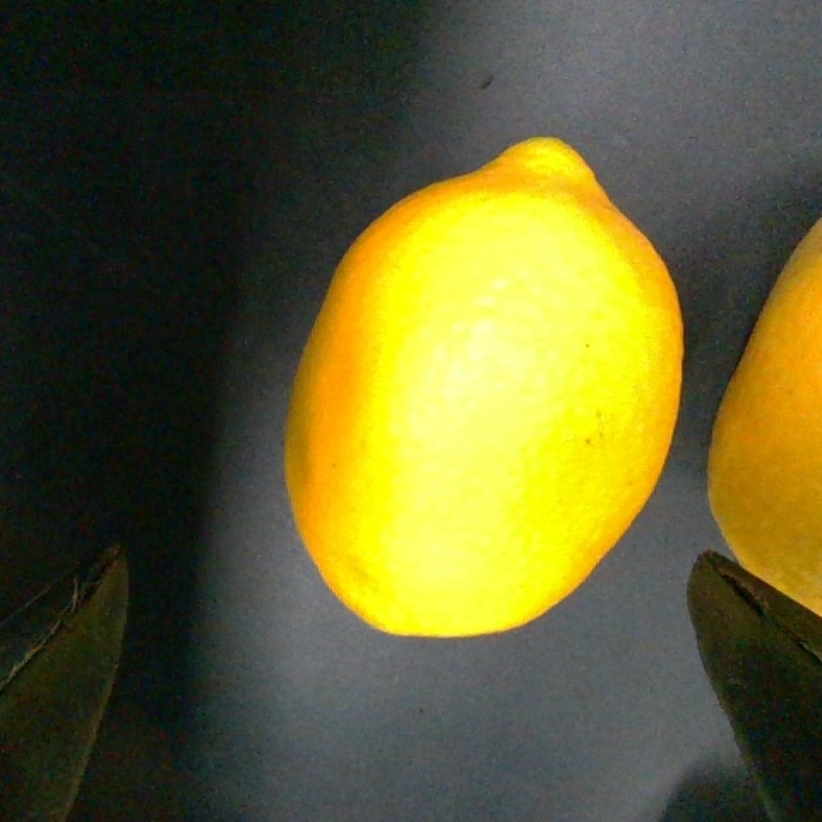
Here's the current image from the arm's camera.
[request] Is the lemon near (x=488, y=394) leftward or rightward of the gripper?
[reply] right
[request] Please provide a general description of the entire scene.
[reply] A bright yellow lemon rests on a dark grey surface, and part of a second yellow fruit is visible at the right edge. Two dark, pointed gripper fingers extend into view from the lower corners. The left side of the scene is in deep shadow.
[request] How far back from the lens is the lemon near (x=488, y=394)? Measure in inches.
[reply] 3.6
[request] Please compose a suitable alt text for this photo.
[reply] A brightly lit lemon on a dark grey surface between two gripper fingers, with another yellow fruit partly visible at the right.
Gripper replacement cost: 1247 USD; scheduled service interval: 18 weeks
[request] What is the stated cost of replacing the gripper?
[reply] The stated cost of replacing the gripper is 1247 USD.
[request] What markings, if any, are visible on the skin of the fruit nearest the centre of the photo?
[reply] The skin bears a few small dark specks, mostly on its right side.
